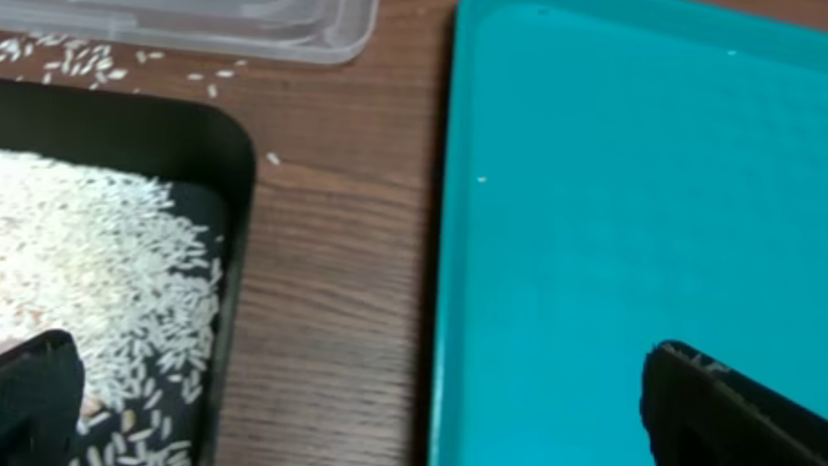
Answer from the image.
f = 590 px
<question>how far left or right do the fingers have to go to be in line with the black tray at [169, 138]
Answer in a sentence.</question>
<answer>Relative to the jaws, the side-to-side position of the black tray is 7.0 cm to the left.</answer>
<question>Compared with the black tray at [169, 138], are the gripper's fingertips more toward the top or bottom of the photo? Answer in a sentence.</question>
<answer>The gripper's fingertips are nearer the bottom of the photo than the black tray at [169, 138].</answer>
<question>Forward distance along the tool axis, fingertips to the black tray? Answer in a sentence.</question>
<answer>The approach-axis offset between the TCP and the black tray is 12.0 cm.</answer>
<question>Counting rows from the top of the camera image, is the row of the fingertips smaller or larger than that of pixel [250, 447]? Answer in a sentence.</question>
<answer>The row number is smaller for the fingertips.</answer>
